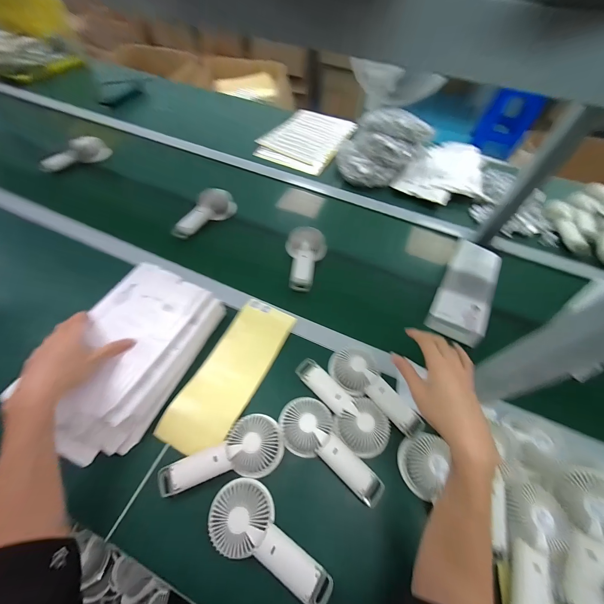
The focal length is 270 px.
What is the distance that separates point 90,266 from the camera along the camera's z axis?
42.84 inches

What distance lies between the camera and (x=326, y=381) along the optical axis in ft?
1.554

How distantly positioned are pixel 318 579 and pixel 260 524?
0.315 feet

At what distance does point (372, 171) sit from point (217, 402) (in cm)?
71.6

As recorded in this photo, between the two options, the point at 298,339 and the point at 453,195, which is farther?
the point at 453,195

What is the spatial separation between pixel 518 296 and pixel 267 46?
7.680 ft

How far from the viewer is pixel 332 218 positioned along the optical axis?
39.17 inches

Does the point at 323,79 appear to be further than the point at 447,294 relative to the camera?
Yes

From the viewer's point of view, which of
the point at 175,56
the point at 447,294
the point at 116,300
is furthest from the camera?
the point at 175,56

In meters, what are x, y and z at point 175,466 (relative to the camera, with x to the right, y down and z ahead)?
(-0.187, 0.244, 0.403)

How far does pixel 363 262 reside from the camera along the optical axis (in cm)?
68.6

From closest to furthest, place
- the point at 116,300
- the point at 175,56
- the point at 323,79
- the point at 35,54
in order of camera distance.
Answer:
the point at 116,300 < the point at 35,54 < the point at 175,56 < the point at 323,79

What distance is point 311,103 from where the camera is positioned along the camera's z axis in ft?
6.958

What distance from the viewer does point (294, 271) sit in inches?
24.29

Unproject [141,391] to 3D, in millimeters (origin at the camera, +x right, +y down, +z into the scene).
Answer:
(-256, 143, 433)

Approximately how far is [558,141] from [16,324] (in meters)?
1.501

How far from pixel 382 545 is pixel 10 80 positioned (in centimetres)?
185.1

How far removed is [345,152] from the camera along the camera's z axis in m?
0.798

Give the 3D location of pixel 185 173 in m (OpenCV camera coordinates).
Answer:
(-0.352, -0.387, 0.821)

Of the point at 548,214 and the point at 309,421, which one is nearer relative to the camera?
the point at 309,421

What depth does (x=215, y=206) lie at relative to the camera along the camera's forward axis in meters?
0.702

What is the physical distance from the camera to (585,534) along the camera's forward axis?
0.349 m

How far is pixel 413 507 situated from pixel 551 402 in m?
0.317
